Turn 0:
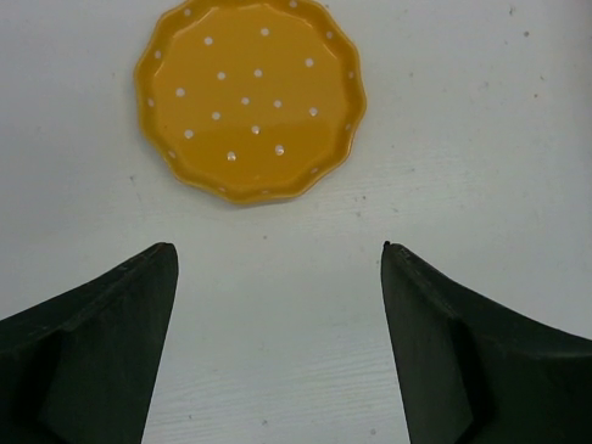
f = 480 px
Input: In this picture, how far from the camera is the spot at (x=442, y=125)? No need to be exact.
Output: Roughly 17 inches
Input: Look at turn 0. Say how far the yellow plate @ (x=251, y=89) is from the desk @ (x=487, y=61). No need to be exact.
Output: Roughly 9 inches
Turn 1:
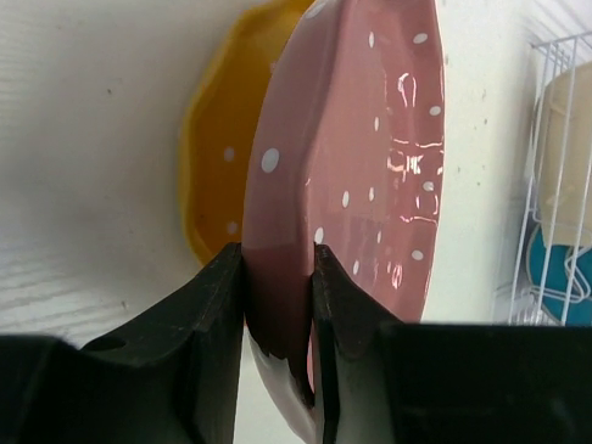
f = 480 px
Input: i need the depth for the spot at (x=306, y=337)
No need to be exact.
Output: Roughly 5 inches
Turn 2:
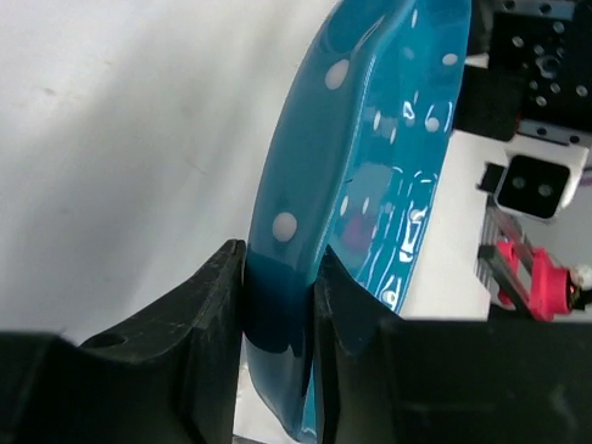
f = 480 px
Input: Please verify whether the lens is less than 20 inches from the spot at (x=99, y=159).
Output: Yes
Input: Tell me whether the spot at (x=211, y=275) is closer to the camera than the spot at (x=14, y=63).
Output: Yes
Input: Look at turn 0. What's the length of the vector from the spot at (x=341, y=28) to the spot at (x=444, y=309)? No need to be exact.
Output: Roughly 15 inches
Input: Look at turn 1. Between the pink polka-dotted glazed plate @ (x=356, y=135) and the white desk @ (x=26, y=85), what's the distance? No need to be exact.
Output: Roughly 5 inches
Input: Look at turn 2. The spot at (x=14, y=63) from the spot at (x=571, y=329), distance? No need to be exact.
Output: Roughly 13 inches
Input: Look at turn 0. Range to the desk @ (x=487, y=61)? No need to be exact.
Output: Roughly 18 inches
